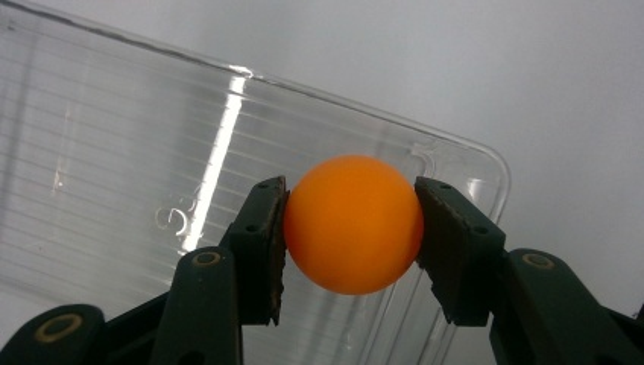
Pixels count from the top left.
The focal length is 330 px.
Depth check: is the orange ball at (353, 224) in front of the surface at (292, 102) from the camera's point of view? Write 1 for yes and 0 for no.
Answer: 1
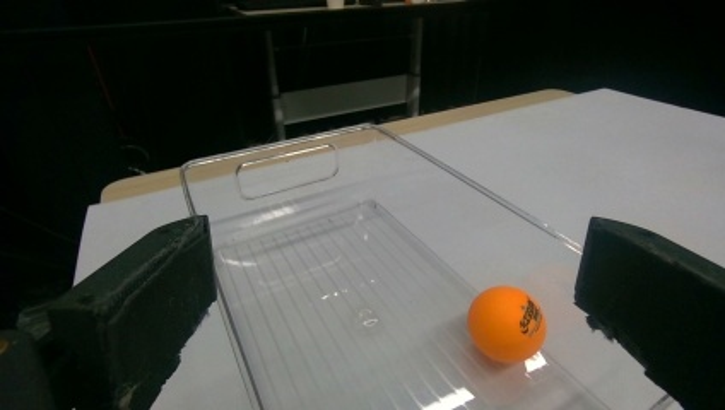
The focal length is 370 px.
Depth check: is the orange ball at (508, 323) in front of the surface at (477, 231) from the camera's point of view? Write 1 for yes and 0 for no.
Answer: 1
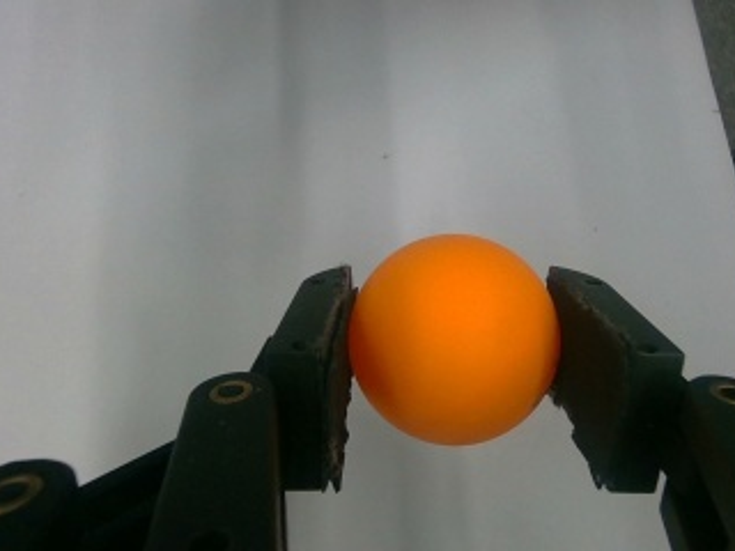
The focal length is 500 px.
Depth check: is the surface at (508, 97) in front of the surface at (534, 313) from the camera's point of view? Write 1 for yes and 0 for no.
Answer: 0
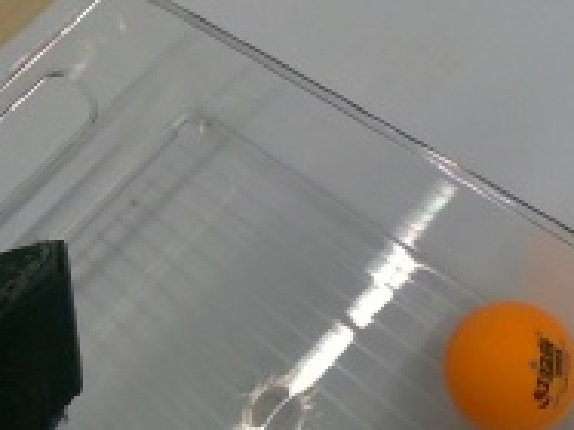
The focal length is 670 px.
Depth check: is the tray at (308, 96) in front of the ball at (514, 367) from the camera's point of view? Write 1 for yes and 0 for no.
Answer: 0
